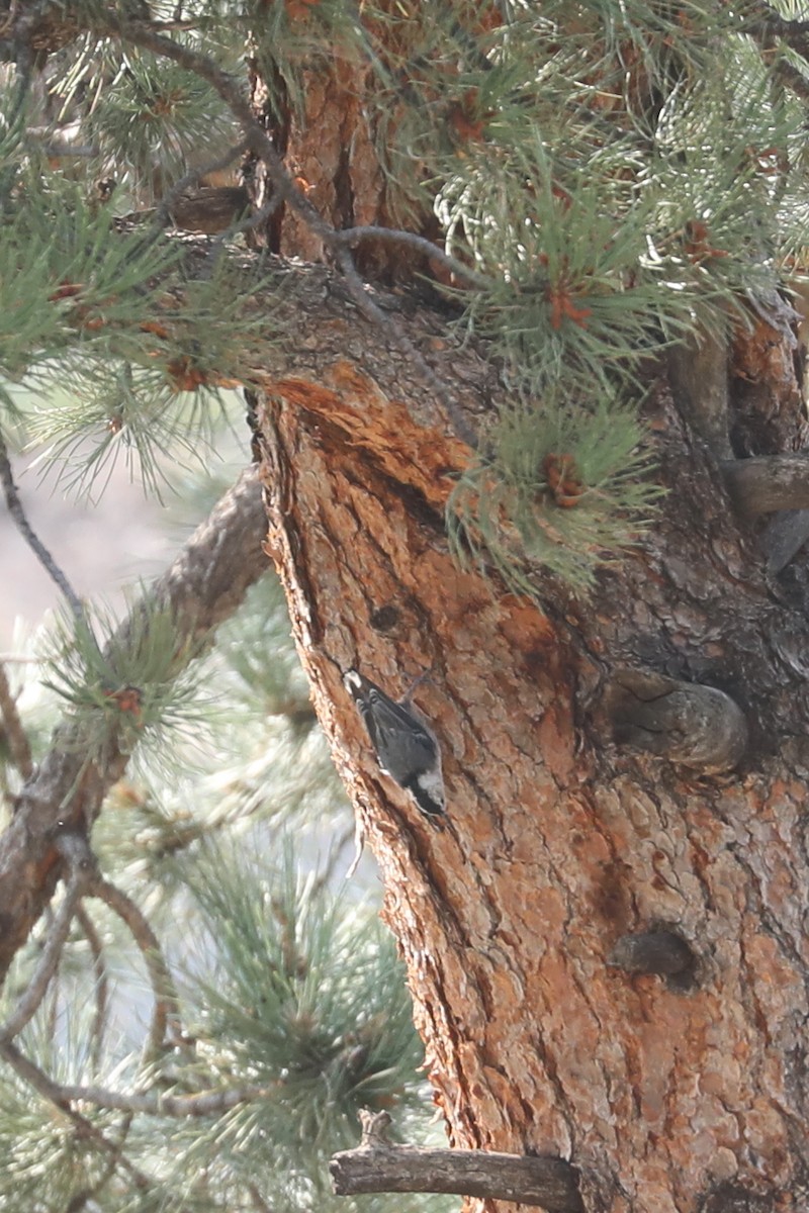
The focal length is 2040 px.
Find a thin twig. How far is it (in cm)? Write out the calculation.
Location: (290, 194)
Opposite edges: (111, 16), (475, 442)
Span in the image = sqrt((475 - 111)^2 + (442 - 16)^2) = 560 px
Real span: about 42.0 cm
Distance = focal length * real span / span in the image = 2040 * 42.0 / 560 = 153.0 cm
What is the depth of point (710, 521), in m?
1.717
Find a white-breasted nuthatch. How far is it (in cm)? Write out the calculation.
Location: (400, 742)
Opposite edges: (354, 669), (443, 813)
Span in the image = sqrt((443 - 354)^2 + (813 - 669)^2) = 169 px
Real span: about 14.0 cm
Distance = focal length * real span / span in the image = 2040 * 14.0 / 169 = 169.0 cm
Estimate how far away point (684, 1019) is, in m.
1.646
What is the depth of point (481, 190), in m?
1.505
